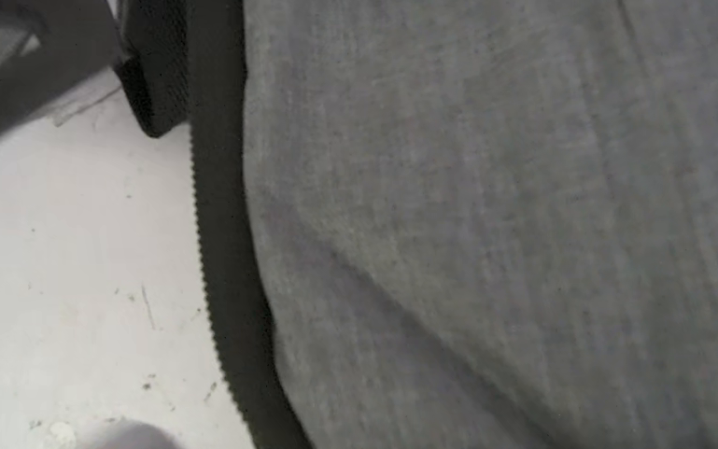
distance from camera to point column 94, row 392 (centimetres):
17.2
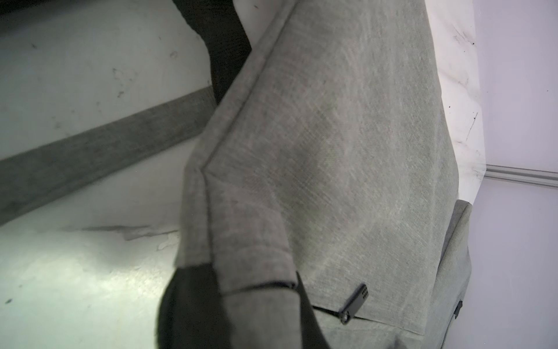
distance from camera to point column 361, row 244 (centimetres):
14.1
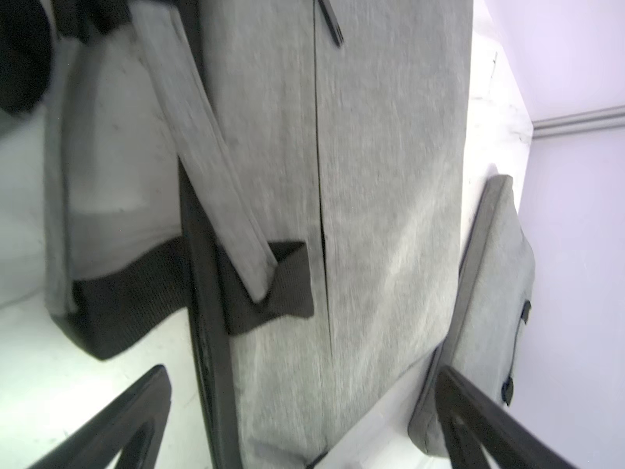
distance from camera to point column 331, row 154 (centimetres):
14.6
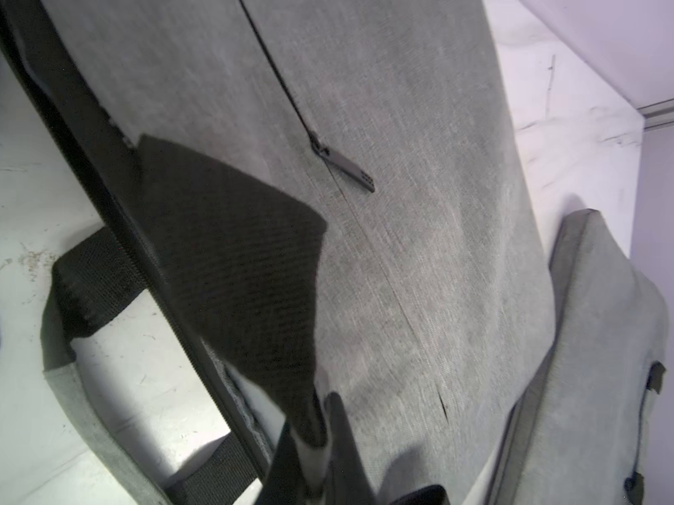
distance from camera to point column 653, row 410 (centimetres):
44.2
